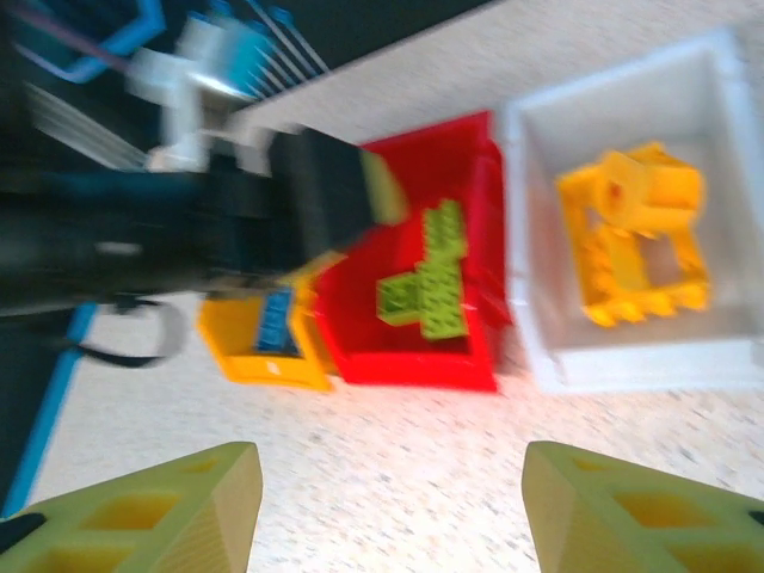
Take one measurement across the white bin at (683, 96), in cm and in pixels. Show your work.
True span ≈ 18.2 cm
Opposite edges: (626, 64), (645, 390)
Apparent span = √((645 − 626)² + (390 − 64)²) = 327 px
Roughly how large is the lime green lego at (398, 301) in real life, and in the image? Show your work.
True span ≈ 3.9 cm
Opposite edges: (398, 275), (398, 325)
Apparent span = 325 − 275 = 50 px
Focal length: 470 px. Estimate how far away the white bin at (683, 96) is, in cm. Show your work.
Depth = focal length × true span ÷ apparent span = 470 × 18.2 ÷ 327 = 26.2 cm
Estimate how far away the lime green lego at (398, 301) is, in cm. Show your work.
Depth = focal length × true span ÷ apparent span = 470 × 3.9 ÷ 50 = 36.7 cm
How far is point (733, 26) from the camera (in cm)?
31.9
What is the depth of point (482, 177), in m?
0.290
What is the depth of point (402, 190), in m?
0.396
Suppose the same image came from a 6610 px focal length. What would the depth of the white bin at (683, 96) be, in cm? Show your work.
Depth = focal length × true span ÷ apparent span = 6610 × 18.2 ÷ 327 = 367.9 cm
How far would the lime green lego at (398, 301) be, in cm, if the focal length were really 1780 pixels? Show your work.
Depth = focal length × true span ÷ apparent span = 1780 × 3.9 ÷ 50 = 138.8 cm
